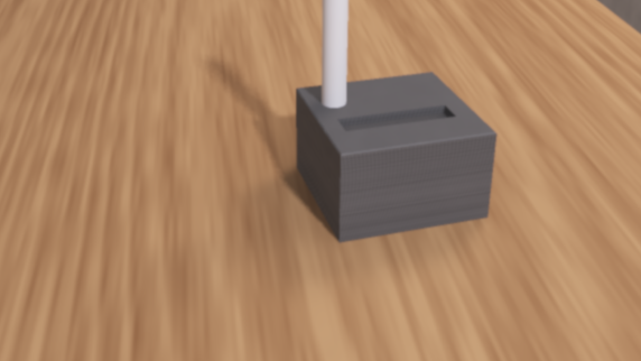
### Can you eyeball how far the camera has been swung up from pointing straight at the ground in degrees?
60

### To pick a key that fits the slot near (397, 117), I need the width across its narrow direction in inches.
0.4

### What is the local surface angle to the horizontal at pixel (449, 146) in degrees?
89

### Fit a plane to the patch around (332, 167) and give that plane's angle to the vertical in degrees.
0

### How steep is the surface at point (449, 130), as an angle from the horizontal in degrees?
0

